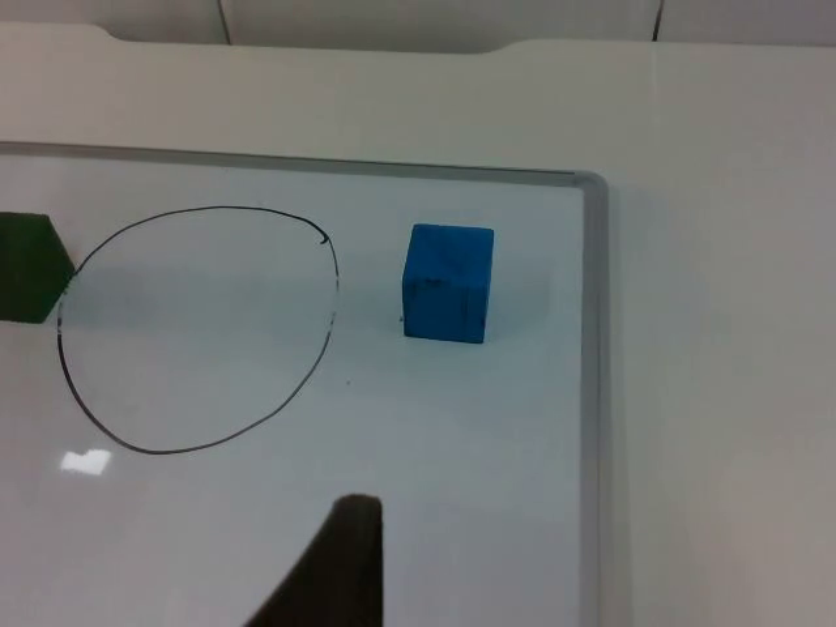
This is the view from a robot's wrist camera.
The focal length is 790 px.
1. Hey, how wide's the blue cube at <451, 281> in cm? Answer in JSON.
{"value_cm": 4.9}
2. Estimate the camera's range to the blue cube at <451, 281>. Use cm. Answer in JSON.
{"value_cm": 44.1}
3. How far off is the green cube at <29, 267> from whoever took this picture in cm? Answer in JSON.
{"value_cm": 48.3}
